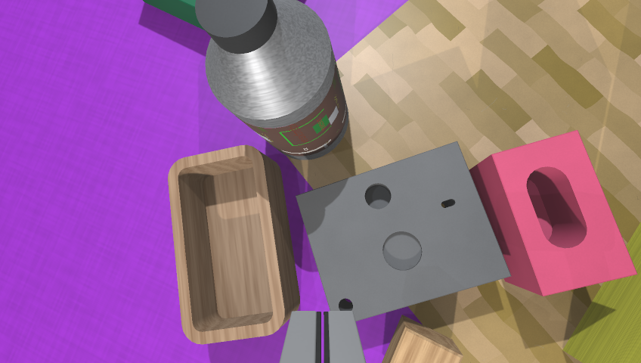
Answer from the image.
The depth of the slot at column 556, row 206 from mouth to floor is 3.8 cm.
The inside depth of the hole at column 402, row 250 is 0.3 cm.
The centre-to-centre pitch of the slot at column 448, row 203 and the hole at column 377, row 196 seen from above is 4.3 cm.
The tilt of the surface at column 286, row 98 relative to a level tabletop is 55°.
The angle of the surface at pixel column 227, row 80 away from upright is 35°.
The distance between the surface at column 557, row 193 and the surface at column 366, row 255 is 11.6 cm.
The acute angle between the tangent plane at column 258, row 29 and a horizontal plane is 90°.
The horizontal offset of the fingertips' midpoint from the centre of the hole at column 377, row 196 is 5.7 cm.
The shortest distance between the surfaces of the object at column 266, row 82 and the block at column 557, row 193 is 9.3 cm.
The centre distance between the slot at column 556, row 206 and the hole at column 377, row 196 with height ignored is 9.4 cm.
